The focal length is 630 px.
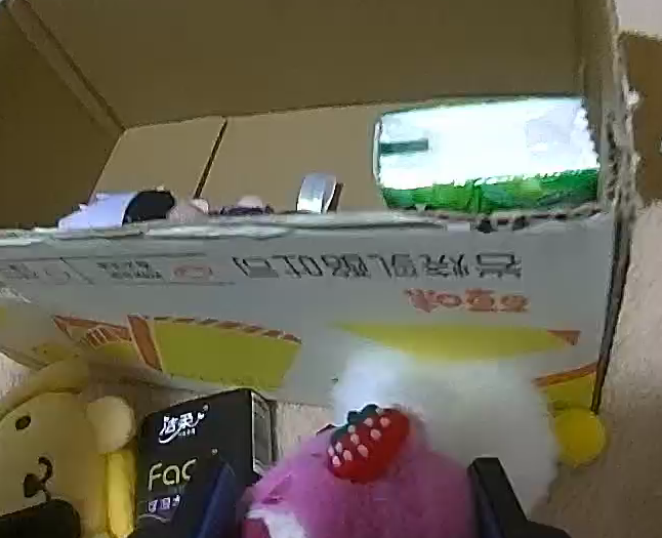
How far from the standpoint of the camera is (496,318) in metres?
0.127

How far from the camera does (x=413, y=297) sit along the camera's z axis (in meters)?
0.126

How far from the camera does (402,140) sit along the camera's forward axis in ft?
0.501

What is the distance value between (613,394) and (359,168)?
0.133m

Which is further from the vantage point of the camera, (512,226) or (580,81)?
(580,81)

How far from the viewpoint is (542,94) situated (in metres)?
0.239

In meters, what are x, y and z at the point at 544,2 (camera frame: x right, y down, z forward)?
(0.075, -0.095, 0.201)

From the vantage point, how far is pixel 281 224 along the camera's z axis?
112mm

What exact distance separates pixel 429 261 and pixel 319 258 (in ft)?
0.069

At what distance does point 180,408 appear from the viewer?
8.17 inches

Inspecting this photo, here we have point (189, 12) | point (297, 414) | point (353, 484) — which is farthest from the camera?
point (189, 12)

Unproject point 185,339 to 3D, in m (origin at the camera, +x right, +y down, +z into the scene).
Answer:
(-0.041, 0.020, 0.174)

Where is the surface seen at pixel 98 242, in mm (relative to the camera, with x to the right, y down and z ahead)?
(-50, -6, 129)

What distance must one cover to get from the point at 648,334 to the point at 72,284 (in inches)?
6.73

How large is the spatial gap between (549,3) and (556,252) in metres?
0.140

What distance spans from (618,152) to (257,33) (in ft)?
0.612

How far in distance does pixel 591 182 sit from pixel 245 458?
0.419 feet

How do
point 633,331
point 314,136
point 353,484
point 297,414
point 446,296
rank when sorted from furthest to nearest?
point 314,136, point 297,414, point 633,331, point 446,296, point 353,484

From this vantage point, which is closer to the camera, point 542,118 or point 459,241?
point 459,241

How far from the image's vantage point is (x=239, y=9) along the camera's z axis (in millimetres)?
238

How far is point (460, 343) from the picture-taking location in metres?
0.142

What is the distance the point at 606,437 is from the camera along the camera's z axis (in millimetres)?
170
